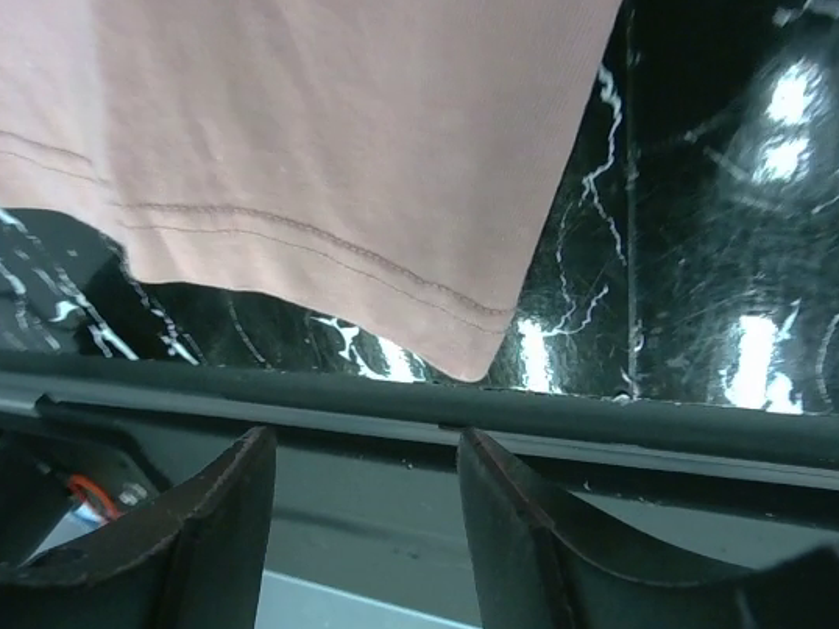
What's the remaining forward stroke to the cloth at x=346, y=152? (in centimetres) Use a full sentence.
The approach-axis offset between the TCP and the cloth at x=346, y=152 is 4.5 centimetres.

